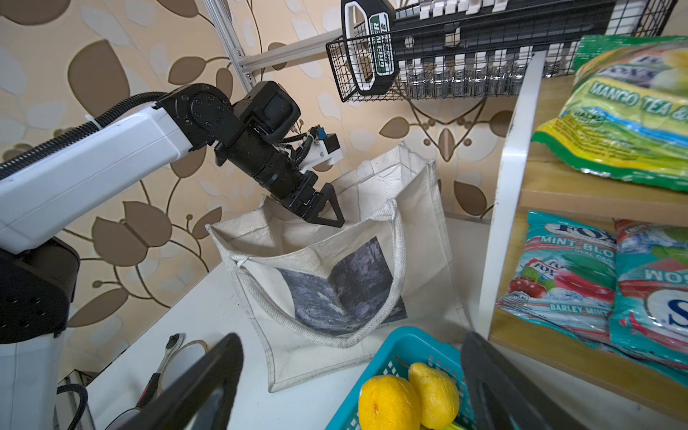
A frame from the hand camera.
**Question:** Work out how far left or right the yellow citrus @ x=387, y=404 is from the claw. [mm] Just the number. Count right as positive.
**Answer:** 38

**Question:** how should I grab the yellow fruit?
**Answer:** Gently around the sides, light squeeze

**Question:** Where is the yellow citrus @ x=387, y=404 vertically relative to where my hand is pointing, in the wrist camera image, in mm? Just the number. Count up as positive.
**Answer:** -198

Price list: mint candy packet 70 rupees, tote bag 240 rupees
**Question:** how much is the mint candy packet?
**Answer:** The mint candy packet costs 70 rupees.

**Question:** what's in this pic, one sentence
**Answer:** A black and white robot arm reaches over an open off-white tote bag on a white table, next to a teal basket of yellow fruit and a shelf of candy packets.

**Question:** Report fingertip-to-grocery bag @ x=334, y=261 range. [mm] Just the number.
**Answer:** 202

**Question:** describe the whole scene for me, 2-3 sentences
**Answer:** An off-white tote with a dark printed panel stands open on a white table, with a black and white robot arm over it and leaf-pattern wallpaper behind. A teal plastic basket with yellow fruit is in front, partly hidden by the dark blurry gripper fingers at the bottom edge. On the right, a shelf holds green, yellow and teal candy packets, and a black wire rack is up top.

